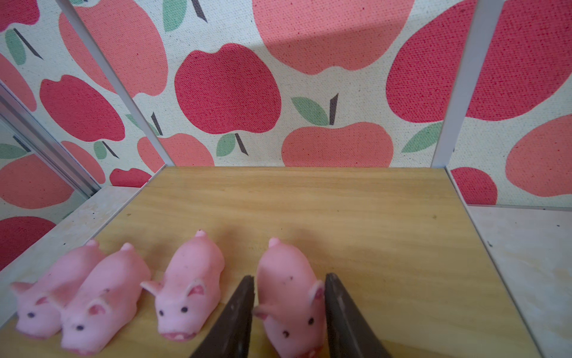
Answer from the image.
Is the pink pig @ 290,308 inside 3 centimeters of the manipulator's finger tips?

Yep

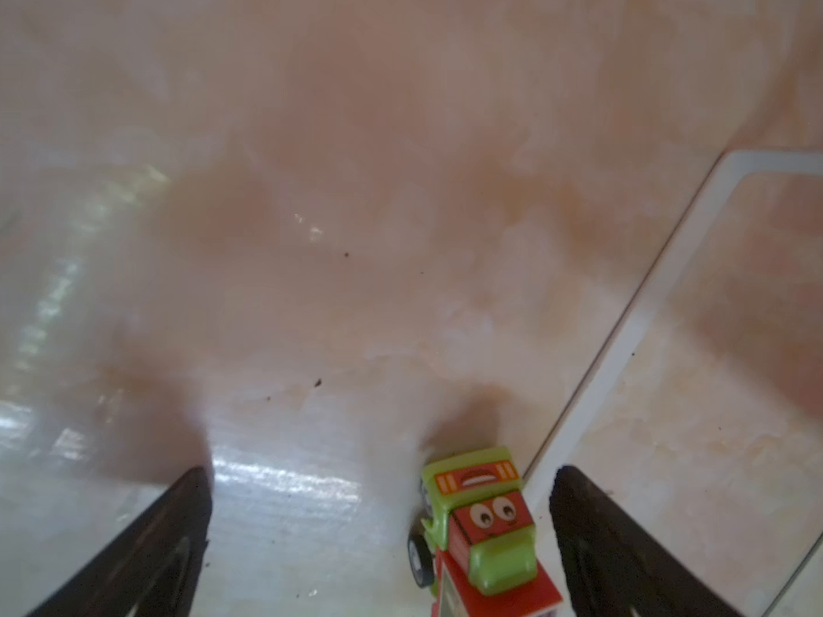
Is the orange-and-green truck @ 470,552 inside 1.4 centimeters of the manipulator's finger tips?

Nope

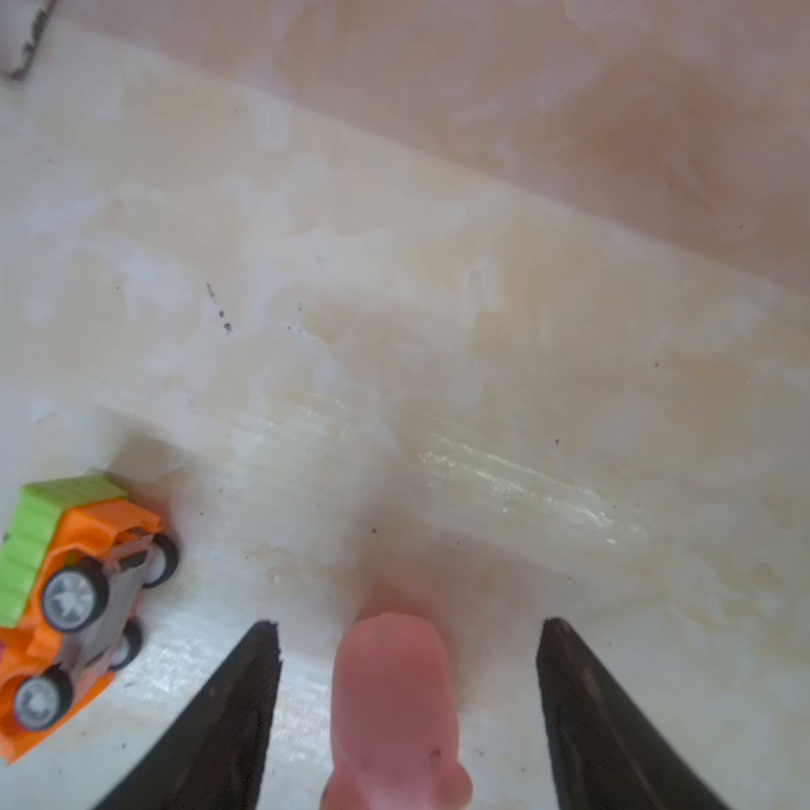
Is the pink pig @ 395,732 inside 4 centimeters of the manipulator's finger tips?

Yep

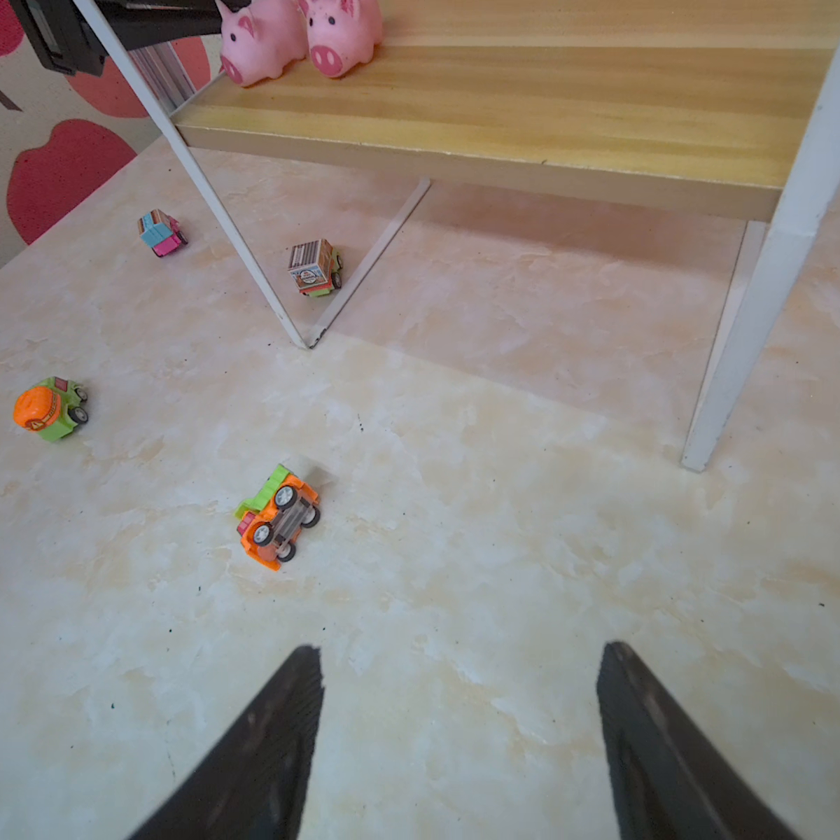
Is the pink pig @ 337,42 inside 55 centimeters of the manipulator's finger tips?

Yep

